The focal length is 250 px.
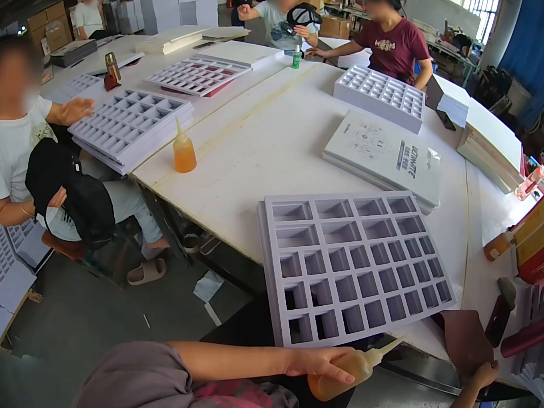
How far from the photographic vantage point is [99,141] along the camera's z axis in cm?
65.1

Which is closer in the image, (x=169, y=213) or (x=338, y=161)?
(x=338, y=161)

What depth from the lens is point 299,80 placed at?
111.6cm

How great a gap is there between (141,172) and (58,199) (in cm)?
27.2

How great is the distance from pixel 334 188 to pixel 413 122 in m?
0.601

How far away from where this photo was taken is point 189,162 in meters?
0.662

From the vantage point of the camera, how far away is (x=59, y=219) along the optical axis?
24.28 inches

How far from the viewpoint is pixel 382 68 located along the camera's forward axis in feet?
4.327

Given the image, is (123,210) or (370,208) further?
(123,210)

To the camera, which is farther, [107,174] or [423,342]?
[107,174]

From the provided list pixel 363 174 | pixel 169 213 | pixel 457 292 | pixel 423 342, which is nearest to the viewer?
pixel 423 342

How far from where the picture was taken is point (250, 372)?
317 mm

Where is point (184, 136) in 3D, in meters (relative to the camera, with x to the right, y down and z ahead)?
(-0.233, -0.182, 0.609)

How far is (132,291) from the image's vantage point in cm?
109.3

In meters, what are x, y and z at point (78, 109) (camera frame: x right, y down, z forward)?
(-0.557, -0.278, 0.507)

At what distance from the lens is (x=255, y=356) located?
32.3cm

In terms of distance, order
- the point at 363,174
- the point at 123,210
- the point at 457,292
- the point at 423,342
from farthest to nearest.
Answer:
the point at 123,210 → the point at 363,174 → the point at 457,292 → the point at 423,342

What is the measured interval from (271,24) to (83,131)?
1370 millimetres

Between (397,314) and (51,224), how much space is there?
106.8 cm

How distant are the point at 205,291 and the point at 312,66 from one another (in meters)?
1.371

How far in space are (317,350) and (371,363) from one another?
91 millimetres

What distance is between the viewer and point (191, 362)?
11.63 inches

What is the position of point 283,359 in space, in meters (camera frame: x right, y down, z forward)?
(0.021, 0.238, 0.323)
